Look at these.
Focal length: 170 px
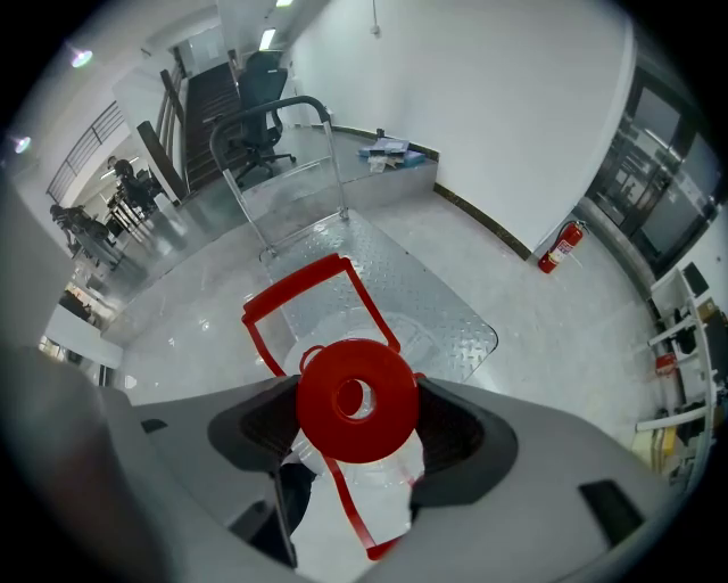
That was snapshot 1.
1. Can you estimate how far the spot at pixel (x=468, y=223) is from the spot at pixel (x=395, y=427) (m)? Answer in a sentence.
It comes to 1.527m.
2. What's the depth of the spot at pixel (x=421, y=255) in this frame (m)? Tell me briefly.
Approximately 1.023m.
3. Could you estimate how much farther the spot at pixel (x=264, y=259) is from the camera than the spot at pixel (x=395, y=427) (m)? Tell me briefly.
Just about 0.790m.
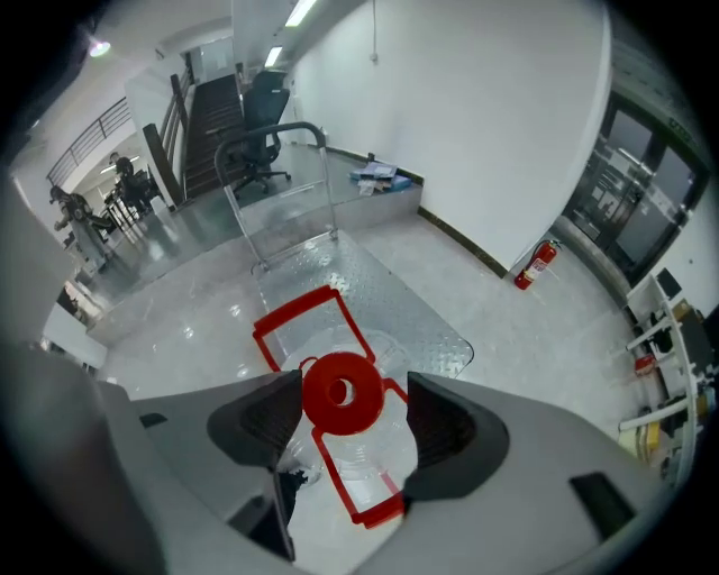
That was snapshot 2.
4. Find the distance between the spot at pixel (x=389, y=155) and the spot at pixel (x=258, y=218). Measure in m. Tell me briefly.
Roughly 1.662m.
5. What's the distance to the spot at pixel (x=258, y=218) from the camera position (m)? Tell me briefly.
0.709m, roughly.
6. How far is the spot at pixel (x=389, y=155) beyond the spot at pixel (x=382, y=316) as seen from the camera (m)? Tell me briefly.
Around 0.871m, I think.
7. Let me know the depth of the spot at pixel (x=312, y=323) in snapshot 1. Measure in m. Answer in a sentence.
It's 0.636m away.
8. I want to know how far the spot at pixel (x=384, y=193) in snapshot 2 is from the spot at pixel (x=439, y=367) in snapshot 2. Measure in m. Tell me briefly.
About 1.312m apart.
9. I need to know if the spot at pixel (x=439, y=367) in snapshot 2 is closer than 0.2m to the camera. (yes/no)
No.
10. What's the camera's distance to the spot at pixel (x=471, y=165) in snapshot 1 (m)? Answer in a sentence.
It's 1.008m away.
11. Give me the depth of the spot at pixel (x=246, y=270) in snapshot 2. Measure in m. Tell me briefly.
1.132m, roughly.
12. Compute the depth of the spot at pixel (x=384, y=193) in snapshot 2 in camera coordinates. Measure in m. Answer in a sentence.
It's about 1.290m away.
